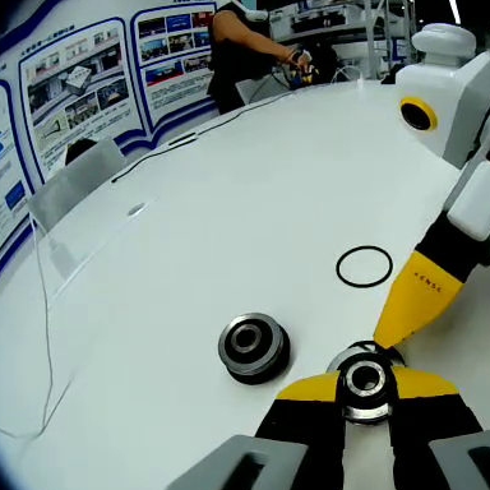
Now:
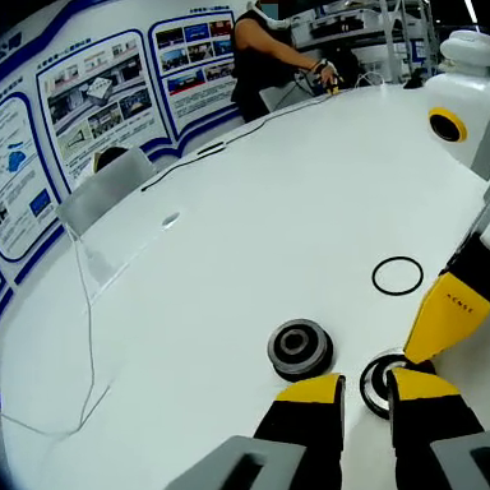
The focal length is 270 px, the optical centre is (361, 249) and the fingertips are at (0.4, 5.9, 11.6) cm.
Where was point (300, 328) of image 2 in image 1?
[253, 323]
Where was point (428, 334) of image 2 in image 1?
[395, 319]
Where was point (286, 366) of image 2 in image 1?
[238, 367]
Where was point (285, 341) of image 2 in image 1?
[236, 338]
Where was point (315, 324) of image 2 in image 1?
[270, 319]
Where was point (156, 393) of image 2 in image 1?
[112, 393]
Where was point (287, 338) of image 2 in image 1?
[239, 335]
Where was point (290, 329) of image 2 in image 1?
[242, 325]
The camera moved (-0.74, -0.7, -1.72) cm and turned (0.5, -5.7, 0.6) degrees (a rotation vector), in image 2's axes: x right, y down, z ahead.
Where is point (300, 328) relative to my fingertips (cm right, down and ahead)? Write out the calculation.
In image 1: (253, 323)
Lens distortion: too large to triangulate
Estimated depth ≈ 17.7 cm
Right of the camera ≈ -4.2 cm
Down from the camera ≈ 5.4 cm
Offset = (right, down, depth) - fingertips = (-4.2, 5.4, 17.7) - (0.4, 5.9, 11.6) = (-4.6, -0.5, 6.1) cm
Between the fingers? no
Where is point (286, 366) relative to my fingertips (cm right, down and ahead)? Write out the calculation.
In image 1: (238, 367)
Lens distortion: too large to triangulate
Estimated depth ≈ 15.5 cm
Right of the camera ≈ -4.8 cm
Down from the camera ≈ 7.5 cm
Offset = (right, down, depth) - fingertips = (-4.8, 7.5, 15.5) - (0.4, 5.9, 11.6) = (-5.2, 1.6, 3.9) cm
Between the fingers? no
